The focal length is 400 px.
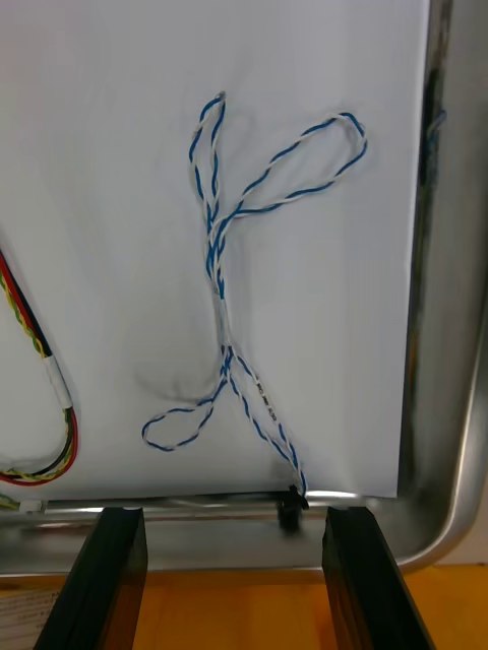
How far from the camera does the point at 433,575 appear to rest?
0.657ft

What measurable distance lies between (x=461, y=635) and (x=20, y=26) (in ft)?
0.928

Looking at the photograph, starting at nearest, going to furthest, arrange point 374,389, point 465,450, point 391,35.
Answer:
point 391,35 → point 465,450 → point 374,389

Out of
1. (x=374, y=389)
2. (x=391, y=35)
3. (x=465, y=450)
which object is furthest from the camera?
(x=374, y=389)

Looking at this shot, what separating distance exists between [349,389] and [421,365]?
2.9cm

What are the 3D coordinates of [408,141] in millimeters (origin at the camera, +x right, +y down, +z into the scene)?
(56, -59, 129)

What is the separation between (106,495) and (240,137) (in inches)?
6.63

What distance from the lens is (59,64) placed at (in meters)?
0.123

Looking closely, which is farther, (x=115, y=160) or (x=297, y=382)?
(x=297, y=382)

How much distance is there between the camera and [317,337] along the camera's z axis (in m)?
0.157

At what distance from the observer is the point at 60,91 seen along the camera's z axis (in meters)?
0.126

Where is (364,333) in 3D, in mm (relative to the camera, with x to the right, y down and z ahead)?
(50, 3, 155)

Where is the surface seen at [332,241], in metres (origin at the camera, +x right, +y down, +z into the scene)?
(0.035, -0.030, 0.142)

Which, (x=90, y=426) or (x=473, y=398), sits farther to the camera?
(x=90, y=426)

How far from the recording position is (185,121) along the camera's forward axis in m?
0.128

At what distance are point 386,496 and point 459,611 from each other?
66mm

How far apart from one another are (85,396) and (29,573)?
81mm

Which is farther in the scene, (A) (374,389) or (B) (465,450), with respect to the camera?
(A) (374,389)

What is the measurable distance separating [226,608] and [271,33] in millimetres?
232

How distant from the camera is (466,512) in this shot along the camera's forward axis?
150 mm

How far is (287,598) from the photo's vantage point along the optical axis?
18.9 cm

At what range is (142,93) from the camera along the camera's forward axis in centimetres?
12.6

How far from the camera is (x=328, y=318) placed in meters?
0.153
